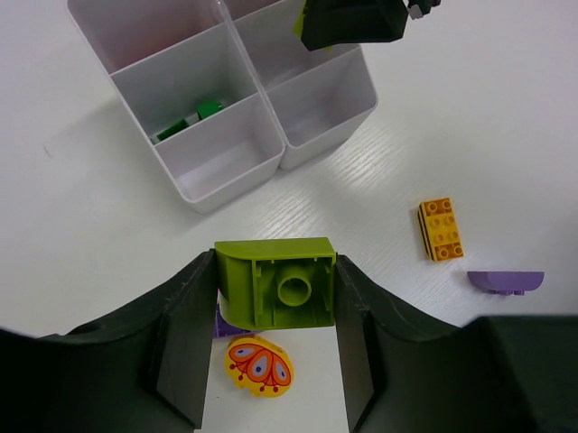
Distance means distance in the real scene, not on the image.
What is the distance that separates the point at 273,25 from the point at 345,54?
2.54 inches

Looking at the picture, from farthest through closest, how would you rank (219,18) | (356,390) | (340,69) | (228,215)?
(228,215)
(340,69)
(219,18)
(356,390)

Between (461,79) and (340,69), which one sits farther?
(461,79)

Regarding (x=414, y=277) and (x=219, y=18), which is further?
(x=414, y=277)

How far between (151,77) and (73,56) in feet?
0.505

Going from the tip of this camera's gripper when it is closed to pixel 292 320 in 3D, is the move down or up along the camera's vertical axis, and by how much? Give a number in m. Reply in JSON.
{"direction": "down", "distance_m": 0.022}

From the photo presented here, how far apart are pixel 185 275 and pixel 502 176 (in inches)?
15.71

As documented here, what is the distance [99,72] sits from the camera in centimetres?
35.8

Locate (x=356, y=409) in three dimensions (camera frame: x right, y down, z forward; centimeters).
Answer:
(1.6, 4.9, 8.8)

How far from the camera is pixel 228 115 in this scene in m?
0.287

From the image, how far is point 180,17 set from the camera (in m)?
0.296

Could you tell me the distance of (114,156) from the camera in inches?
13.67

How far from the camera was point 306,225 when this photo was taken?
1.184 feet

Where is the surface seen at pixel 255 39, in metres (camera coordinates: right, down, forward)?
(-0.031, -0.150, 0.297)

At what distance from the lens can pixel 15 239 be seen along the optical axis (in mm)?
324

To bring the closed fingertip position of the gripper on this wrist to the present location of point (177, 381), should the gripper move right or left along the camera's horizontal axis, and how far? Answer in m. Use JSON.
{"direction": "left", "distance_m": 0.021}

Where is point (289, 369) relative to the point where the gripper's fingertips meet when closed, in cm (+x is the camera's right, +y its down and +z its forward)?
(0.4, 11.5, 16.0)

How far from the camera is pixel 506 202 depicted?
39.4cm

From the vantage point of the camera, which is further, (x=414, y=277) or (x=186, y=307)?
(x=414, y=277)

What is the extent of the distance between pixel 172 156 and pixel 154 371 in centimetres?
25.1

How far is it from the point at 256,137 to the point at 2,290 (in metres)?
0.272

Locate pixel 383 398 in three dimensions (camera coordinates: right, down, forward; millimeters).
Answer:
(17, 34, 66)

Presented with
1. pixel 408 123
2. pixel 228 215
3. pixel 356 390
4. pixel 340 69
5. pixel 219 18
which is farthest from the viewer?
pixel 408 123

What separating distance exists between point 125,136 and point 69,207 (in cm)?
8.6

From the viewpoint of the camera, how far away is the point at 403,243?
371 millimetres

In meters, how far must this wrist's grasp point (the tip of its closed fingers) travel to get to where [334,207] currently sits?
0.226

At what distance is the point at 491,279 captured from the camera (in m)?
0.346
